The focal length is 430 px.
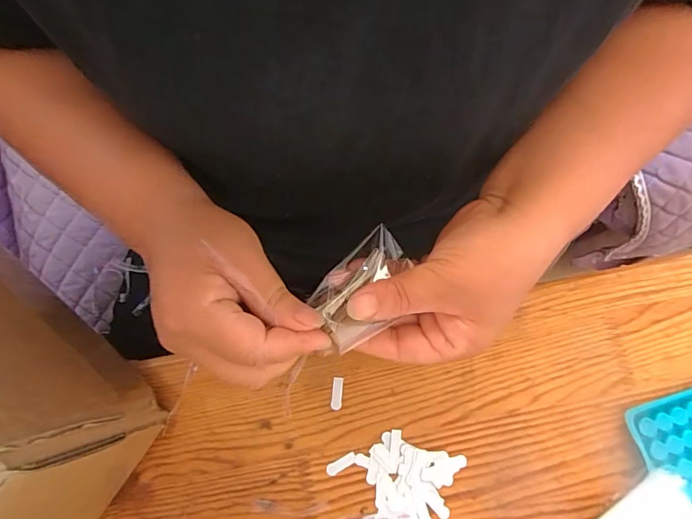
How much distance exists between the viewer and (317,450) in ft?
1.002

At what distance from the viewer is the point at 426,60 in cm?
19.9

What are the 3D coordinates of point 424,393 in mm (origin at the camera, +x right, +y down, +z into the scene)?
(57, 97, 310)

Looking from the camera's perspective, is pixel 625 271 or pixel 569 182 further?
pixel 625 271

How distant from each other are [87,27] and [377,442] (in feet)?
1.065

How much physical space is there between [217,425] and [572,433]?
0.253 metres

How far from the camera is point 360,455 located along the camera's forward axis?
303 mm

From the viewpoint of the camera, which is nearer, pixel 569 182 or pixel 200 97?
pixel 569 182

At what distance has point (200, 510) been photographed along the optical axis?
299 mm

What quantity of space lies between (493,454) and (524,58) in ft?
0.828

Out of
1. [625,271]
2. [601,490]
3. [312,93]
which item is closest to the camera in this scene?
[312,93]

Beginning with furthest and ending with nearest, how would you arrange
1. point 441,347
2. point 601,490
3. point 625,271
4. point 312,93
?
point 625,271
point 601,490
point 441,347
point 312,93

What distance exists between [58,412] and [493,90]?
26.6cm

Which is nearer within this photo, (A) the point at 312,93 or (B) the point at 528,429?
(A) the point at 312,93

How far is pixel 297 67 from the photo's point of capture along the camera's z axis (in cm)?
20.6

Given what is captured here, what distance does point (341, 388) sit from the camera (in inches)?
12.33

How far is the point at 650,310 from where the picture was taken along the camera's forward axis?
31.4cm

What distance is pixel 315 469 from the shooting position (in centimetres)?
30.3

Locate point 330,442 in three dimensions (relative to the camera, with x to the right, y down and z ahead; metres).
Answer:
(-0.011, 0.131, 0.306)

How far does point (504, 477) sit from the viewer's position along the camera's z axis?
0.970 ft

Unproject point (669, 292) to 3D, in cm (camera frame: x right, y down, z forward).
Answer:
(24.0, 2.5, 31.6)

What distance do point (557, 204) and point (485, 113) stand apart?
0.201 ft

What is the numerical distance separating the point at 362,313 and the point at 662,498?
0.226 metres
